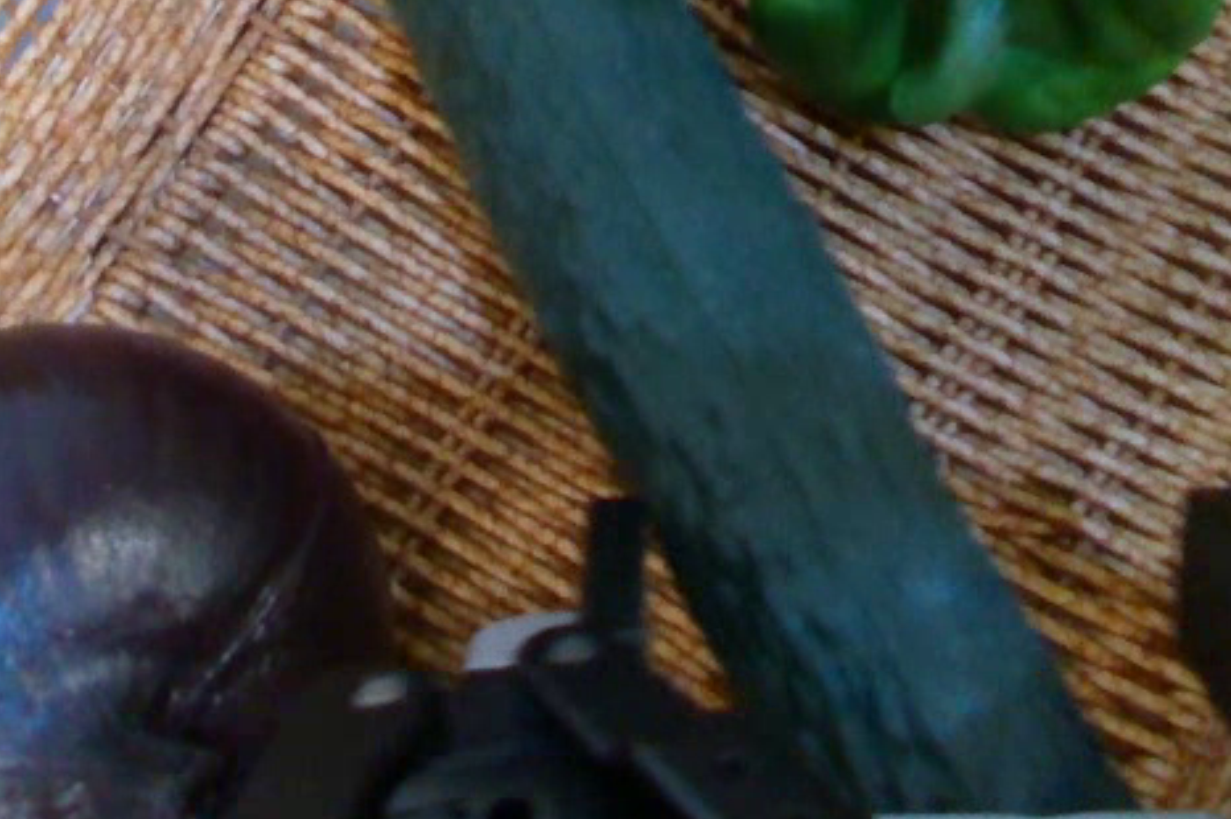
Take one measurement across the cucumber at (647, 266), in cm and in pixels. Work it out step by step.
Actual size ≈ 3.6 cm
Edge pixels: (542, 324), (788, 190)
Apparent size = sqrt((788 - 542)^2 + (324 - 190)^2) = 280 px
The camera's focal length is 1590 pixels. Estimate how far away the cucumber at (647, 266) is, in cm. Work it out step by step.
Depth = focal length * actual size / apparent size = 1590 * 3.6 / 280 = 20.4 cm
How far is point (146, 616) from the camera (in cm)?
17.2
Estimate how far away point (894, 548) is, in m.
0.177
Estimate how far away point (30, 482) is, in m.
0.174
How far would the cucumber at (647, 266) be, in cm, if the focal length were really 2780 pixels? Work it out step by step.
Depth = focal length * actual size / apparent size = 2780 * 3.6 / 280 = 35.7 cm
